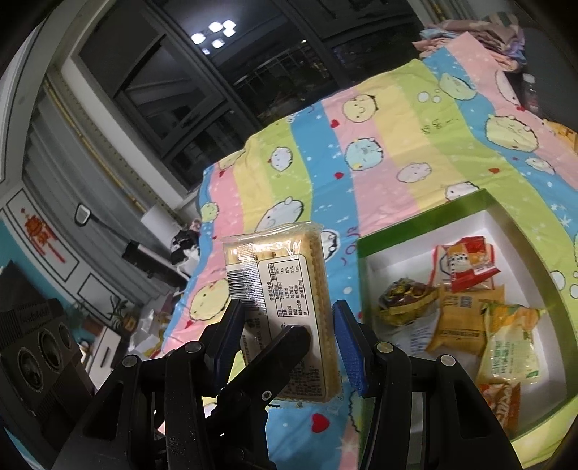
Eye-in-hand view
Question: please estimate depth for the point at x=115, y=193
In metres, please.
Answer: The camera is separated from the point at x=115, y=193 by 1.171 m.

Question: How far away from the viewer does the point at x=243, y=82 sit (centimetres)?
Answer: Measured from the camera, the point at x=243, y=82 is 98.2 cm away.

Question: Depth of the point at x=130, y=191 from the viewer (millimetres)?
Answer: The depth of the point at x=130, y=191 is 1165 mm.

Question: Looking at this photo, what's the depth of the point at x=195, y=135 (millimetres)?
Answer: The z-distance from the camera to the point at x=195, y=135 is 1173 mm.

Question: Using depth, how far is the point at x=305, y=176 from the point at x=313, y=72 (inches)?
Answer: The point at x=313, y=72 lies at a distance from the point at x=305, y=176 of about 32.7 in.

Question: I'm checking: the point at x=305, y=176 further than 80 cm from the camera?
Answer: No.

